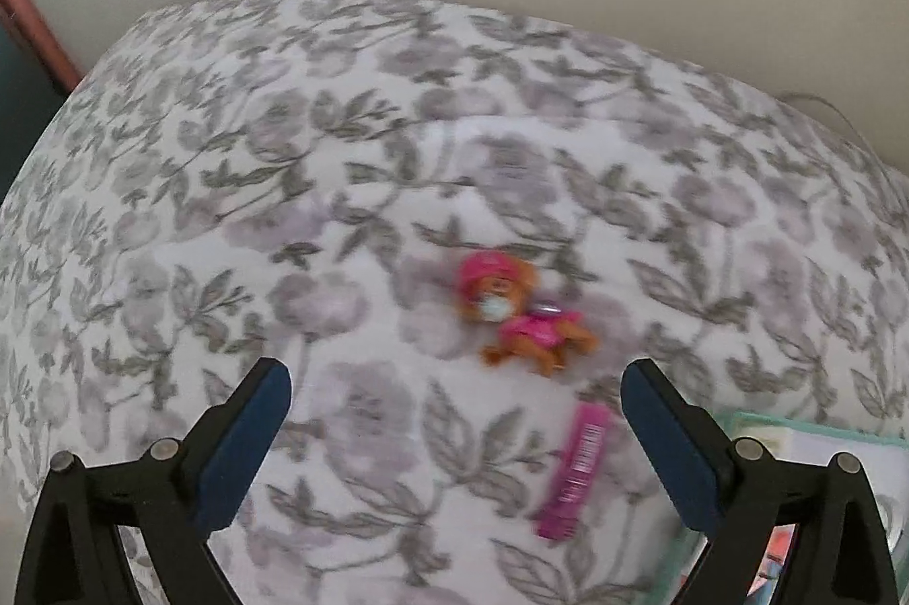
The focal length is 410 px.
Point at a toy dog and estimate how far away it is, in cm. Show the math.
Location: (497, 284)
Edges: (483, 251), (553, 371)
Size in the image = √((553 - 483)² + (371 - 251)²) = 139 px
Physical size ≈ 7.4 cm
Depth = focal length · physical size / size in the image = 410 · 7.4 / 139 = 21.8 cm
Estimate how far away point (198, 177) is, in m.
0.310
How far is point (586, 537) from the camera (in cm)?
18.1
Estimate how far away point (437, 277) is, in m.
0.252
